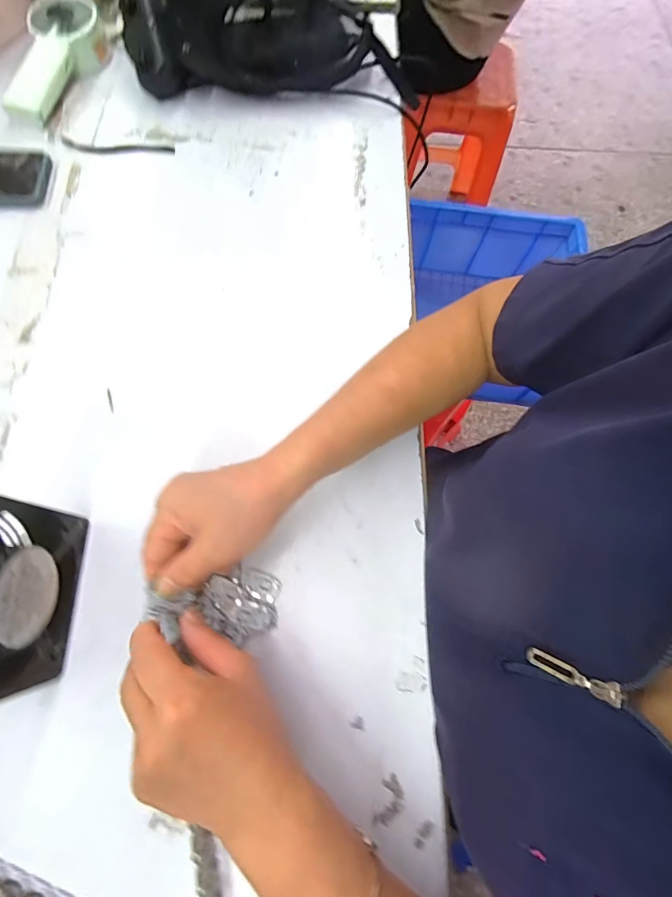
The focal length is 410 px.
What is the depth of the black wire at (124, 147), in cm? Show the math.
Edge pixels: (61, 143), (174, 154)
Physical size ~ 13.1 cm
Apparent size = sqrt((174 - 61)**2 + (154 - 143)**2) = 114 px
Distance from the camera = focal length * physical size / apparent size = 410 * 13.1 / 114 = 47.1 cm
